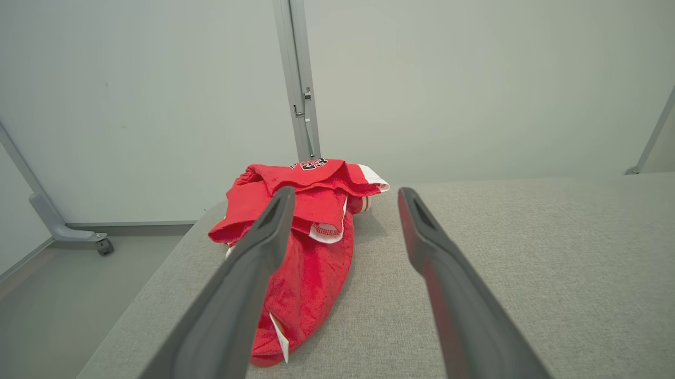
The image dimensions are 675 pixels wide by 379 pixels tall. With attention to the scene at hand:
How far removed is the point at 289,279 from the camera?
0.196 meters

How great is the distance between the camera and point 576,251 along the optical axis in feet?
0.861

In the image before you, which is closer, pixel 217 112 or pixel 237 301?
pixel 237 301

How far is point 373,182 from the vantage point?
0.940ft

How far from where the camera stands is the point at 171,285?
0.294 m

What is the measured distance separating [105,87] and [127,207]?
40.9 centimetres

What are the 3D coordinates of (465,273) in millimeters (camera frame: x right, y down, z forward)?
(34, 24, 67)

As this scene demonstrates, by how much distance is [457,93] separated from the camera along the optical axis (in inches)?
24.43

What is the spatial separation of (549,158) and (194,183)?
1.033m

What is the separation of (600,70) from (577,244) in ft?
1.886

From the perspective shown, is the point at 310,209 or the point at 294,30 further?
the point at 294,30

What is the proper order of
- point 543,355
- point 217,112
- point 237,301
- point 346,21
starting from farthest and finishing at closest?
point 217,112 → point 346,21 → point 543,355 → point 237,301

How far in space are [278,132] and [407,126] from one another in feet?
1.119

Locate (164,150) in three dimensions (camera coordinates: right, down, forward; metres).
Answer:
(-0.496, -0.091, 0.732)

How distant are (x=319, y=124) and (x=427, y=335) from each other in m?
0.561

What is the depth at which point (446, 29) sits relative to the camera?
55.4 centimetres

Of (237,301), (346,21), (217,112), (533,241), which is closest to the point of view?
(237,301)

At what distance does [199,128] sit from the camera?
2.277 feet

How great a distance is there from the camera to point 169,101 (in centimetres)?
65.8

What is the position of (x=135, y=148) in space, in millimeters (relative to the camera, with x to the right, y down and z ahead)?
(-586, -97, 732)

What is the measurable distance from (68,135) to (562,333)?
1140mm

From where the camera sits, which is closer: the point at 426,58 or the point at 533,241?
the point at 533,241

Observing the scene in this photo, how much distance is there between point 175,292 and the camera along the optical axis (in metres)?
0.283
